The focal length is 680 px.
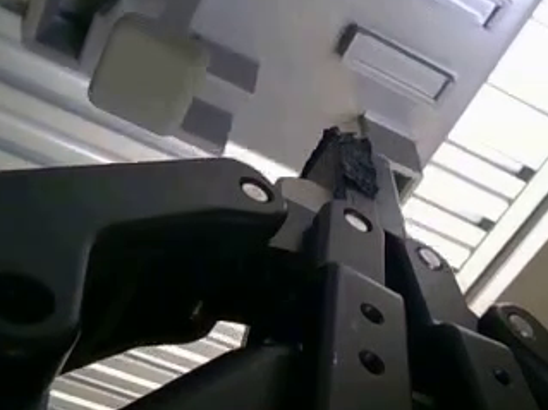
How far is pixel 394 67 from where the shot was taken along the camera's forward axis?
332 millimetres

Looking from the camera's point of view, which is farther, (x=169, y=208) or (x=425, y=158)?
(x=425, y=158)

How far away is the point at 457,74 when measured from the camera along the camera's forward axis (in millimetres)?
338

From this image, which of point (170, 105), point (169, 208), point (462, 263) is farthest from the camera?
point (462, 263)

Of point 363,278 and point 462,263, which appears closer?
point 363,278

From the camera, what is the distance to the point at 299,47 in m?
0.336

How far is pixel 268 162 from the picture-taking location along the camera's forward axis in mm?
375

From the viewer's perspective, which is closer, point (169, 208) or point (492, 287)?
point (169, 208)

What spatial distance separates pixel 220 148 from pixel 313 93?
5.8cm

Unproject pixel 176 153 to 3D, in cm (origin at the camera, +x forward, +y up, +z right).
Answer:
(38.4, 2.9, -5.4)

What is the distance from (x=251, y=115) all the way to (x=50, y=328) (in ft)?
0.969

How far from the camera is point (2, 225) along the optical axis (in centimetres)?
7.9

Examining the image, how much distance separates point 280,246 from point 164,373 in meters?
0.391

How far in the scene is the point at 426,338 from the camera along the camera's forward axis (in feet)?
0.334

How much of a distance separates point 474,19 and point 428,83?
0.038 meters

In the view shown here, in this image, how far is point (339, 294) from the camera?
3.63 inches

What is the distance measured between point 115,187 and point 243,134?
272 mm

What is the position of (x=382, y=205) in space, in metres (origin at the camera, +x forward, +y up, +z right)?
(0.137, 0.000, 0.022)

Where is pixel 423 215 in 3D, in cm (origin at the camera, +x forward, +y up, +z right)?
(39.7, -0.6, 8.9)

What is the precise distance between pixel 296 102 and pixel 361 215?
0.774ft

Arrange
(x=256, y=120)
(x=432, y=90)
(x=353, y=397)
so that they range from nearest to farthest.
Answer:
(x=353, y=397) → (x=432, y=90) → (x=256, y=120)

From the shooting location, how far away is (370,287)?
0.098m

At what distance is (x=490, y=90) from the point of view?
35.0 cm
